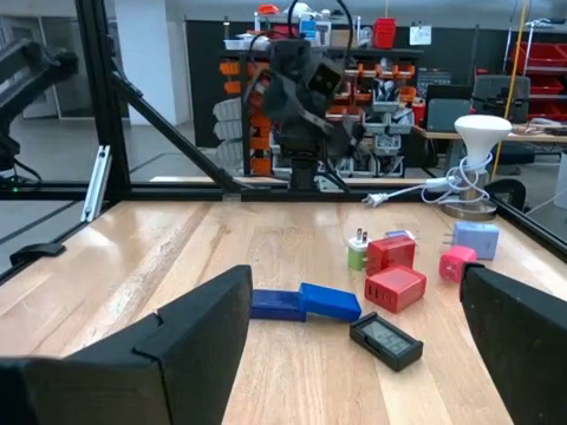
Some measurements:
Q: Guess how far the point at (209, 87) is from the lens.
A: Approximately 3937 mm.
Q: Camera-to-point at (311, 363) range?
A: Its depth is about 334 mm.
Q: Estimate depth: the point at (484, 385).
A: It's about 299 mm away.
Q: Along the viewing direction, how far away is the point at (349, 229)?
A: Its depth is about 624 mm.
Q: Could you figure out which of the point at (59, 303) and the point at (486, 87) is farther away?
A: Probably the point at (486, 87).
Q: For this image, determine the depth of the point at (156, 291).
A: Close to 455 mm.
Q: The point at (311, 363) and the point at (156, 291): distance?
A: 214 mm or so.
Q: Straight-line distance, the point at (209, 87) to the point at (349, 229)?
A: My estimate is 3652 mm.
